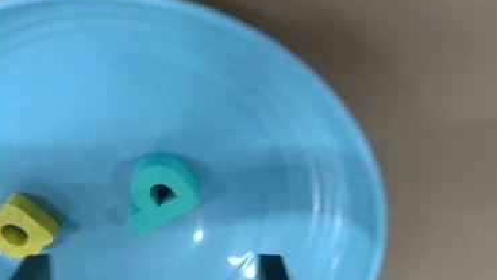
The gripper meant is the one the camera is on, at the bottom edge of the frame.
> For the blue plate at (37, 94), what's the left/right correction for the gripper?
Probably 1.7 inches to the left.
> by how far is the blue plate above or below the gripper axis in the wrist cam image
It's 2.2 inches up.
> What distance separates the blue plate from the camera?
About 7.3 inches from the camera.
